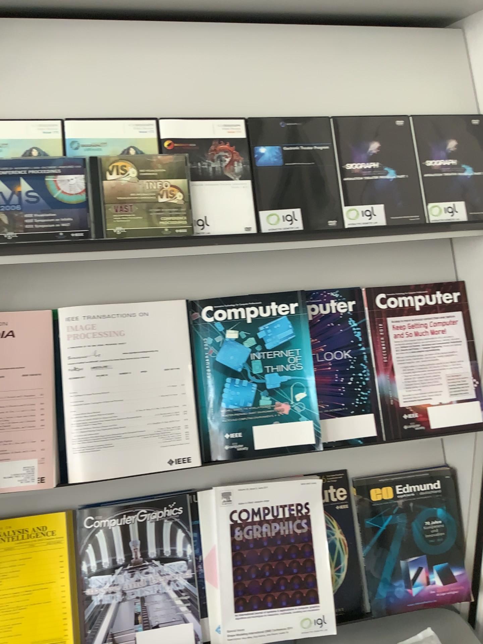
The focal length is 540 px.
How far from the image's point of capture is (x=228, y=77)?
86 centimetres

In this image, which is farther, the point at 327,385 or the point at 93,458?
the point at 327,385

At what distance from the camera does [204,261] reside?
96 cm

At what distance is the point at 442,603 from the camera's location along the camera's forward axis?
42.8 inches

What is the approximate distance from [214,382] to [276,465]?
258 mm

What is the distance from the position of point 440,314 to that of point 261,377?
364 millimetres

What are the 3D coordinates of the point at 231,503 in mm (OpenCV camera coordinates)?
(-17, 352, 1004)

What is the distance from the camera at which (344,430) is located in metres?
0.93

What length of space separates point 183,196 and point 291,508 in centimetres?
62

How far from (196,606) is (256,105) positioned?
883mm

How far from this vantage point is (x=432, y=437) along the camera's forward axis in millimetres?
1079

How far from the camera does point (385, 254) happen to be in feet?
3.33

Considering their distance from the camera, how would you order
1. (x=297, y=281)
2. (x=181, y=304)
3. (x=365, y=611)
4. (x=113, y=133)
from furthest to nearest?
(x=365, y=611)
(x=297, y=281)
(x=181, y=304)
(x=113, y=133)

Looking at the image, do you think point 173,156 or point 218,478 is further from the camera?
point 218,478

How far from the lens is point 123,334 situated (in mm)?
877

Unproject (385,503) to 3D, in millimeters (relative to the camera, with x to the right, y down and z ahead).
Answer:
(286, 373, 1063)

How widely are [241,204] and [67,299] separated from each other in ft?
1.11

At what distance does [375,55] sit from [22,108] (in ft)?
1.91

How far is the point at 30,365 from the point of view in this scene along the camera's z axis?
0.85 metres

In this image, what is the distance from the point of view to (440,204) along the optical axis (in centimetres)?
88

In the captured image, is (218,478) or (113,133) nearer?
(113,133)

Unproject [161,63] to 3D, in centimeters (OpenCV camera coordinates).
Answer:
(-13, -40, 84)

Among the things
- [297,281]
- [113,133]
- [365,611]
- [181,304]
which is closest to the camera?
[113,133]
